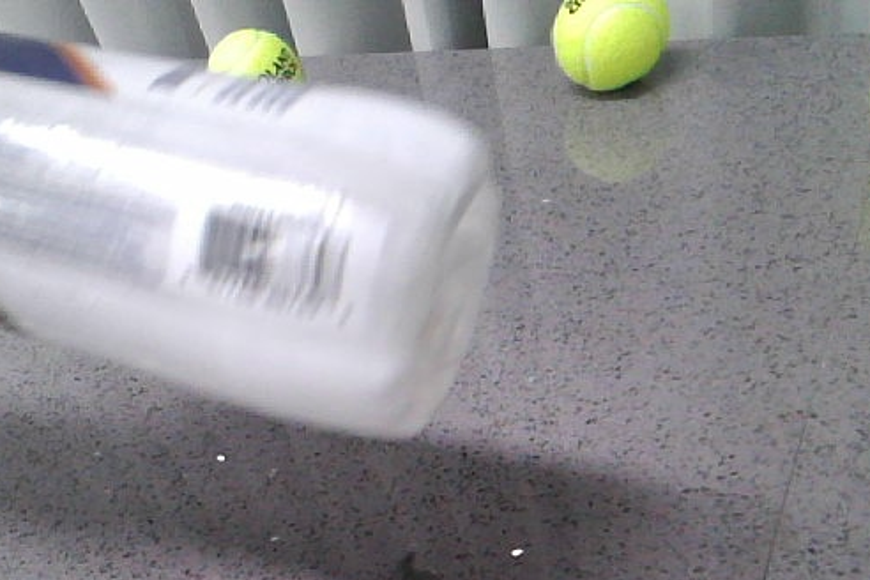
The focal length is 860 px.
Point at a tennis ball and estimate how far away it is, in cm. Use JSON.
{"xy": [609, 43], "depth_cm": 49.1}
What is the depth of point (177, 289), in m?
0.179
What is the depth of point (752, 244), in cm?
38.5
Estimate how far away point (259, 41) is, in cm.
59.0
